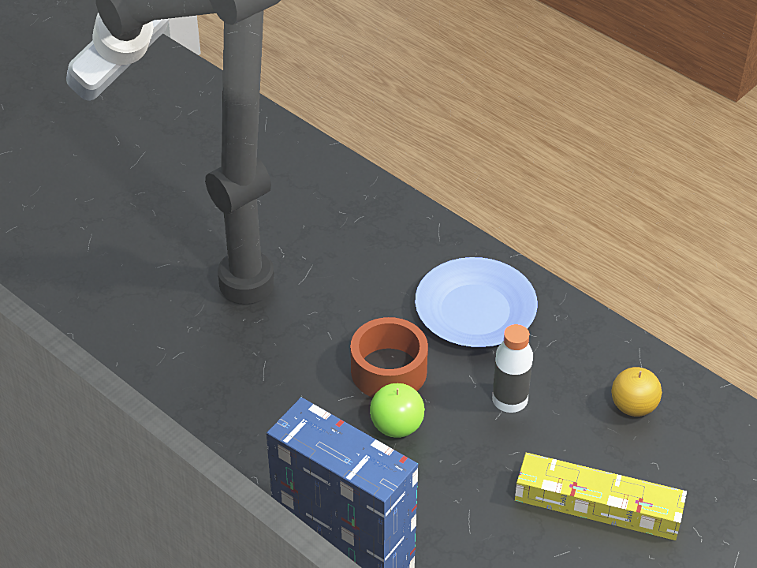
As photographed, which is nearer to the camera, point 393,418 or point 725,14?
point 393,418

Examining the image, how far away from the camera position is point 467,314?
6.526ft

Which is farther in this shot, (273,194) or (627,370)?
(273,194)

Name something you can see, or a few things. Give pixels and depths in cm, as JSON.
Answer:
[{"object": "plate", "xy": [475, 300], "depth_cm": 200.6}]

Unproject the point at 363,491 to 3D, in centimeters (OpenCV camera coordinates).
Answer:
(-1.6, 20.9, 153.9)

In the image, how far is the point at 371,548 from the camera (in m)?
1.603

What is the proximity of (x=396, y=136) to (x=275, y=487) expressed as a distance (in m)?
1.643

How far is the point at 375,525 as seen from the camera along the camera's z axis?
1567 millimetres

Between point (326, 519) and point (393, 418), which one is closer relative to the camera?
point (326, 519)

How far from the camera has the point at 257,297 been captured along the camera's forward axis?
6.557ft

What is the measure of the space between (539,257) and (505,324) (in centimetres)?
99.3

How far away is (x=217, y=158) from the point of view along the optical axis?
86.72 inches

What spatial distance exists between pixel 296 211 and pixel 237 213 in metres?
0.232

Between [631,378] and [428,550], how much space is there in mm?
332

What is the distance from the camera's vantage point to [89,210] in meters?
2.128

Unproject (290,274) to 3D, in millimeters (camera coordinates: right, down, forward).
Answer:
(-118, -13, 2044)

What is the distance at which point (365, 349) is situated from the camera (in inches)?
76.13

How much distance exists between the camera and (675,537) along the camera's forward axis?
174.8 cm
